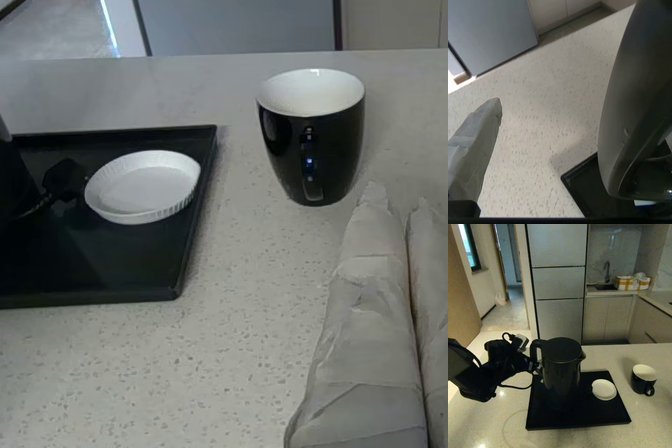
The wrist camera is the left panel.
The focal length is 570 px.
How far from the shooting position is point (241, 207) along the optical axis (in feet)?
1.682

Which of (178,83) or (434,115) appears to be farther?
(178,83)

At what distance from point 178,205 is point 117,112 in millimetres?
229

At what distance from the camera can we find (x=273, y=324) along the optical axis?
1.303 feet

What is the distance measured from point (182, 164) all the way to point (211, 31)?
147.4 centimetres

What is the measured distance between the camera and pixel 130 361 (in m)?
0.396

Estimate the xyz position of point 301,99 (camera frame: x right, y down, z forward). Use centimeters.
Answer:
(6.9, -10.9, 50.7)

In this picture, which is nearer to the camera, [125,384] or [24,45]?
[125,384]

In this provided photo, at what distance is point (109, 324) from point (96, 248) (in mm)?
86

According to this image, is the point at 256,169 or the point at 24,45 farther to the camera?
the point at 24,45

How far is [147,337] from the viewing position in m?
0.409

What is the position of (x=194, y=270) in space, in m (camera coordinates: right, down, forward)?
(-0.021, 0.037, 0.457)

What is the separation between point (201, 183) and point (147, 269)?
10.7 centimetres

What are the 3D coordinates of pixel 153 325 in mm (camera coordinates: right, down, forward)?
(-48, 72, 418)

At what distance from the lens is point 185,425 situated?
34.5cm

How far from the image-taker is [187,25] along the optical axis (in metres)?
1.929

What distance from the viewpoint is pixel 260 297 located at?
0.421m

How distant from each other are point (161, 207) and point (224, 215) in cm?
5.7

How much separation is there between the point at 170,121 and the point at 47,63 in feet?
0.862

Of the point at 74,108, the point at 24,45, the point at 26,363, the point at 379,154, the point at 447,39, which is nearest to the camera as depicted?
the point at 26,363

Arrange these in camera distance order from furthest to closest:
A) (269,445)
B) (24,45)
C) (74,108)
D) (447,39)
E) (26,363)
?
(24,45) → (447,39) → (74,108) → (26,363) → (269,445)

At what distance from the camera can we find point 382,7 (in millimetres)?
1895

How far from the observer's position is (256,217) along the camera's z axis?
0.498 metres
